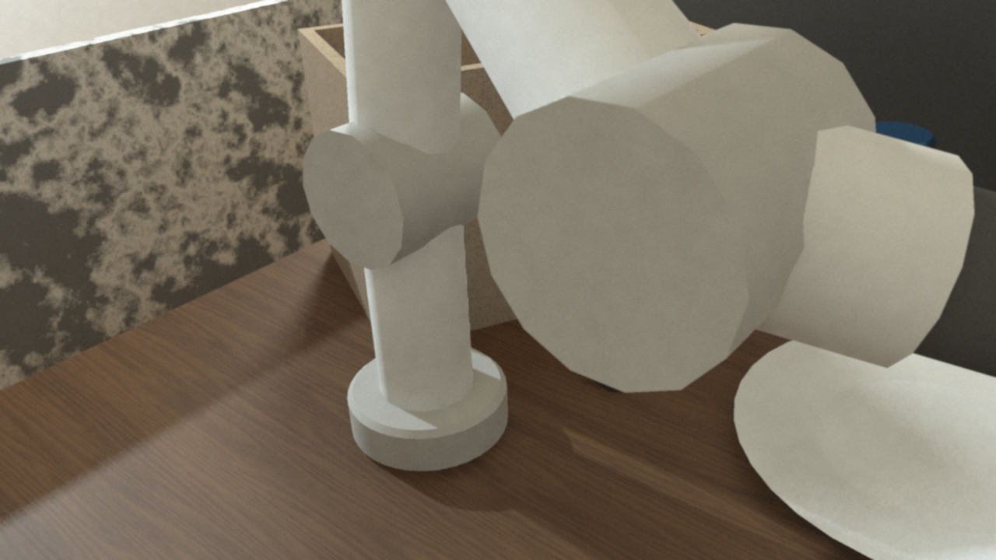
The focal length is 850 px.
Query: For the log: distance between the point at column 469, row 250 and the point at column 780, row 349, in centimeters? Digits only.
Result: 25.2
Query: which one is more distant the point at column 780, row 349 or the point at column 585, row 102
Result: point at column 780, row 349
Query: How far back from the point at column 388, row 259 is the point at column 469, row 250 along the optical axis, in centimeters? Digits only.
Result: 19.3
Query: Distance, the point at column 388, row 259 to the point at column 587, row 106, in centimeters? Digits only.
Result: 29.3
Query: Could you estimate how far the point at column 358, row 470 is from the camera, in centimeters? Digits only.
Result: 57.0
